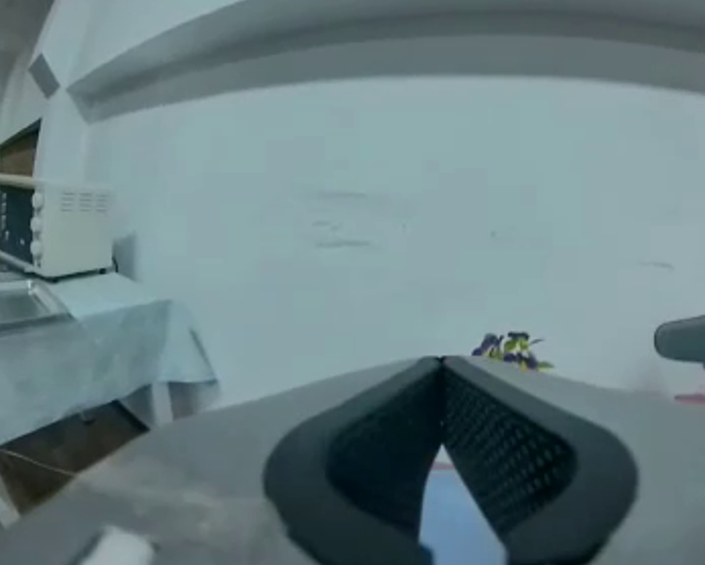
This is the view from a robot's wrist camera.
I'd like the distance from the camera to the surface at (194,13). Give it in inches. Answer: 22.8
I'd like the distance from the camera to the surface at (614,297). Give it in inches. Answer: 16.7
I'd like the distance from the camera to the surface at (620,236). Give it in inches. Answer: 15.8
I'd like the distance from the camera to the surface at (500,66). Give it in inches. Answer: 17.0
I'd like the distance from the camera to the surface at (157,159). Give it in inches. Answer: 36.6
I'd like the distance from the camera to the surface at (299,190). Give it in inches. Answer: 26.7
